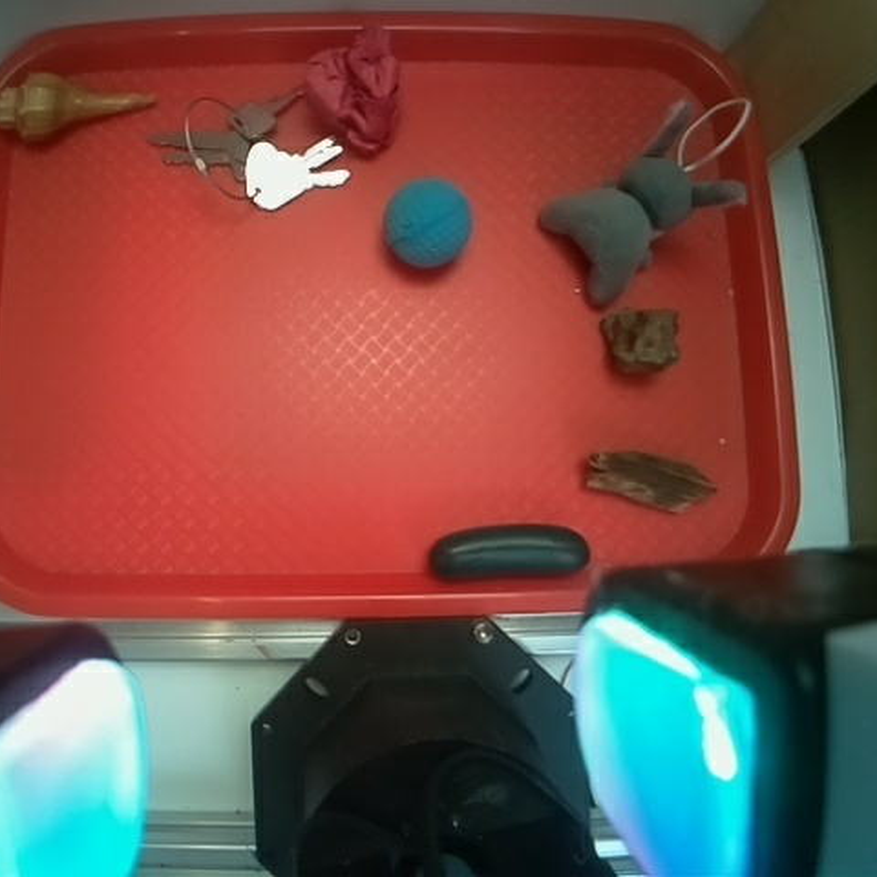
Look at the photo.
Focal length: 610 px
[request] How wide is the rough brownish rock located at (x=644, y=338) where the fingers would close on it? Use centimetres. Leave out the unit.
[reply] 3.3
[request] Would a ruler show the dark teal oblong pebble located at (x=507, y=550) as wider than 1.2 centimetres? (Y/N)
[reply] Y.
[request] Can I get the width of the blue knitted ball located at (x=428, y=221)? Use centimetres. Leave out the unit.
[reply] 3.9
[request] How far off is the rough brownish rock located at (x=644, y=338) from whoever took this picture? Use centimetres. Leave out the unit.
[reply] 26.8
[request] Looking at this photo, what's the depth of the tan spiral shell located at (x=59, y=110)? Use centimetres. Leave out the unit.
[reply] 29.2
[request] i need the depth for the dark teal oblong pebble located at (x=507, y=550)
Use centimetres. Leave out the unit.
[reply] 27.0
